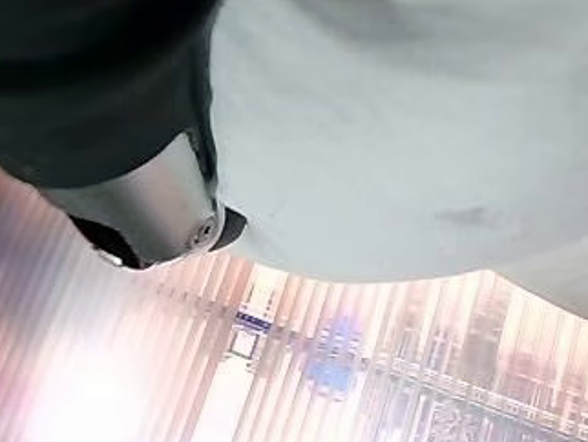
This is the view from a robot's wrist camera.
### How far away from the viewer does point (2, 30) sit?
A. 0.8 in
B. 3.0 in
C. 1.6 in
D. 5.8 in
B

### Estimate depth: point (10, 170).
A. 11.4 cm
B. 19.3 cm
A

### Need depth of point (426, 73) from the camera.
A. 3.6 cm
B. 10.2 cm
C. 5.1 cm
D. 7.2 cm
B

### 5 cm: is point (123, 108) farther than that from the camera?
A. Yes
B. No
A

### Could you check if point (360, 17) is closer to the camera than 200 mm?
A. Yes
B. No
A

